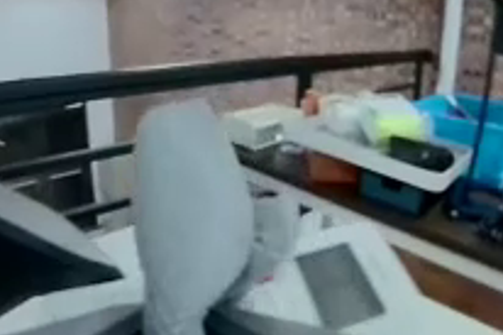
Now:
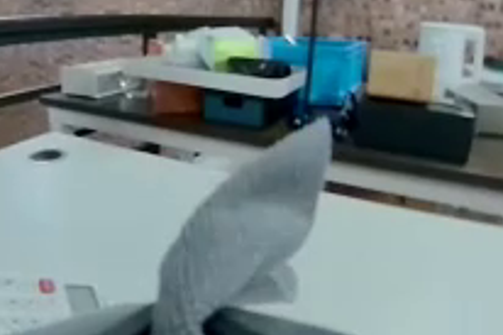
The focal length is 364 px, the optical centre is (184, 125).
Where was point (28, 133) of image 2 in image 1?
hidden
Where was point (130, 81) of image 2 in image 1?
[286, 139]
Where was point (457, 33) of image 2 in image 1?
out of view
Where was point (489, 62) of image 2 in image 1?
out of view
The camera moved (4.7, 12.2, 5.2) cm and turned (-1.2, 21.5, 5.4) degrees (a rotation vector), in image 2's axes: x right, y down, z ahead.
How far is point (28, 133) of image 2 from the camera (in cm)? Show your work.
In image 1: hidden, so can't triangulate
Estimated depth ≈ 466.8 cm
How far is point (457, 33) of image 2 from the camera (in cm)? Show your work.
In image 1: out of view, so can't triangulate
Estimated depth ≈ 88.6 cm
